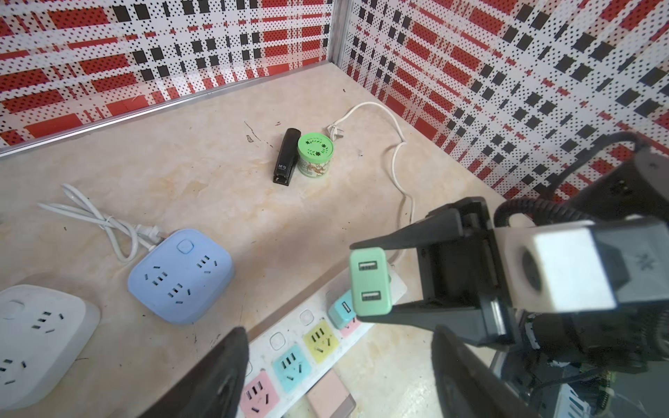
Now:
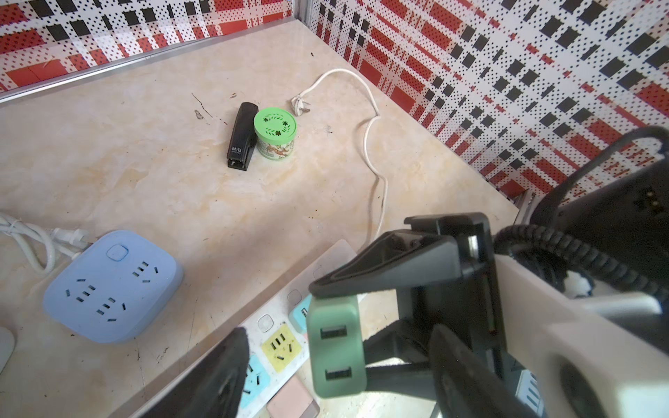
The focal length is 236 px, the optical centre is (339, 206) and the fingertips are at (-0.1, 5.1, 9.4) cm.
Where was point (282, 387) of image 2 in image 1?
[321, 378]
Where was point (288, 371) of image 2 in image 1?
[327, 363]
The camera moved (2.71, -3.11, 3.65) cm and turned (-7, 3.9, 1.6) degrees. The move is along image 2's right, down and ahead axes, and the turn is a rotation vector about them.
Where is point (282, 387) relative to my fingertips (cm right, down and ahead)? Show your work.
Match in image 1: (321, 378)
Lens distortion: small
Without the rotation = (321, 378) rotated by (7, -3.9, -1.6) degrees = (311, 339)
Shift in y = 339 - 387 = -48 px
Pixels from centre = 339 - 206 = 133 px
Depth = (focal length · move down - pixels from centre · move ahead) / shift = (236 · (-3.11) - 133 · 3.65) / (-48) = (-733.96 - 485.45) / (-48) = -1219.41 / (-48) = 25.4 cm
Right of the camera ≈ -6.2 cm
Down from the camera ≈ 18.3 cm
From the fingertips = (right, down, depth) - fingertips = (-6.2, 18.3, 25.4) - (-0.1, 5.1, 9.4) = (-6.1, 13.2, 16.0) cm
Between the fingers? no
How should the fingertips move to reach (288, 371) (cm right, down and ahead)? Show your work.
Match in image 1: (327, 363)
Lens distortion: small
Without the rotation = (327, 363) rotated by (7, -3.9, -1.6) degrees = (316, 325)
Shift in y = 325 - 371 = -46 px
Pixels from centre = 325 - 206 = 119 px
Depth = (focal length · move down - pixels from centre · move ahead) / shift = (236 · (-3.11) - 119 · 3.65) / (-46) = (-733.96 - 434.35) / (-46) = -1168.31 / (-46) = 25.4 cm
Right of the camera ≈ -5.5 cm
Down from the camera ≈ 16.7 cm
From the fingertips = (right, down, depth) - fingertips = (-5.5, 16.7, 25.4) - (-0.1, 5.1, 9.4) = (-5.4, 11.6, 16.0) cm
Between the fingers? no
